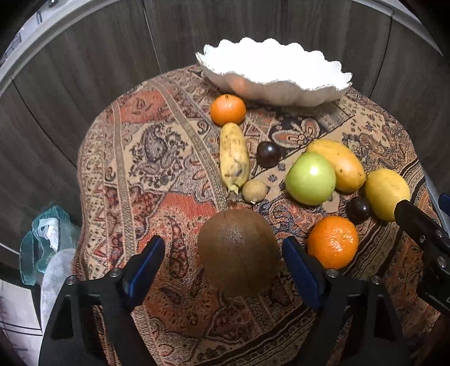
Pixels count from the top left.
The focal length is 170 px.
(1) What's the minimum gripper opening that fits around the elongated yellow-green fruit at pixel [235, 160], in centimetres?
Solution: 2.9
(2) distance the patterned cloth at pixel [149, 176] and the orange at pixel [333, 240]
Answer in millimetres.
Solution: 194
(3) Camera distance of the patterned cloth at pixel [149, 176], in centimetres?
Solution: 18.7
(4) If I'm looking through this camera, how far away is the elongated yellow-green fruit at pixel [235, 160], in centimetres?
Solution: 16.0
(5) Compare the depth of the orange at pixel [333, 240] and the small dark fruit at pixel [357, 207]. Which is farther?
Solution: small dark fruit
